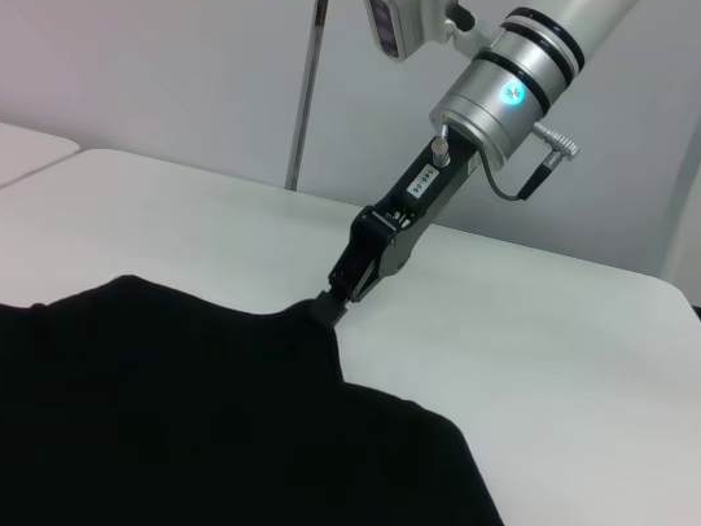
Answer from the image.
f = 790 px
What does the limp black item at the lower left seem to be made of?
It seems to be made of fabric.
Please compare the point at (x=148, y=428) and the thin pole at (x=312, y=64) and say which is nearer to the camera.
the point at (x=148, y=428)
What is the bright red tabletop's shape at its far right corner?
Rounded, but the tabletop is white.
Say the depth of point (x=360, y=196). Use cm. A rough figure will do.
77 centimeters
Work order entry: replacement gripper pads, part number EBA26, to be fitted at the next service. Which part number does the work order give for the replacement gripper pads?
The work order gives part number EBA26.
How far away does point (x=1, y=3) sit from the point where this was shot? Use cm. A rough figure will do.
74 centimeters
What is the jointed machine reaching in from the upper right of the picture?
A robot arm with a gripper.
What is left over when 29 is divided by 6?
The remainder is 5, since 6 times 4 is 24.
